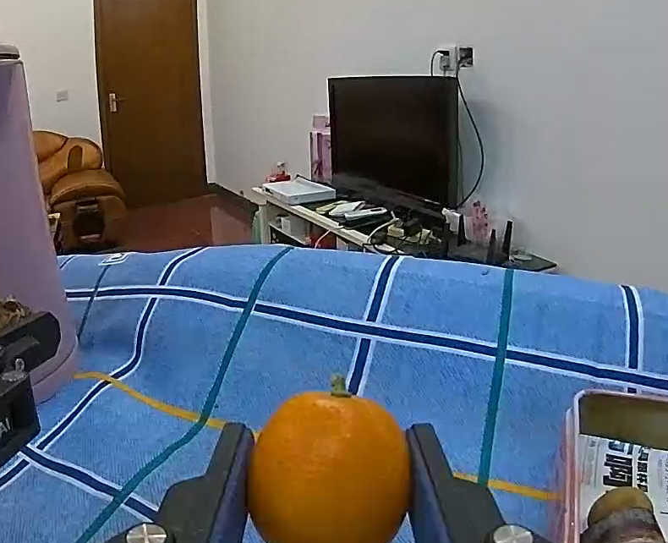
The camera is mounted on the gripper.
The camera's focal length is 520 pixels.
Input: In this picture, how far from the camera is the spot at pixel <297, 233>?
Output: ~7.5 feet
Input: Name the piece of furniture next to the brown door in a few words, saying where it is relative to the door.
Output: Brown armchair, left of the door
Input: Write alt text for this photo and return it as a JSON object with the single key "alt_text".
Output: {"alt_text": "An orange fruit between the jaws of a gripper above a blue checked cloth, with a television, a brown door and a leather armchair in the background."}
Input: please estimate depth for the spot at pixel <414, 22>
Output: ~6.1 feet
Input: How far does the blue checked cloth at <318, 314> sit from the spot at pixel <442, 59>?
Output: ~5.5 feet
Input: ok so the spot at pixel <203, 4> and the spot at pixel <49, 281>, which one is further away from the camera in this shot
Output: the spot at pixel <203, 4>
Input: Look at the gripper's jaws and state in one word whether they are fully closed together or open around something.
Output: Open
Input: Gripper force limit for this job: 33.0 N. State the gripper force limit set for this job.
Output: 33.0 N
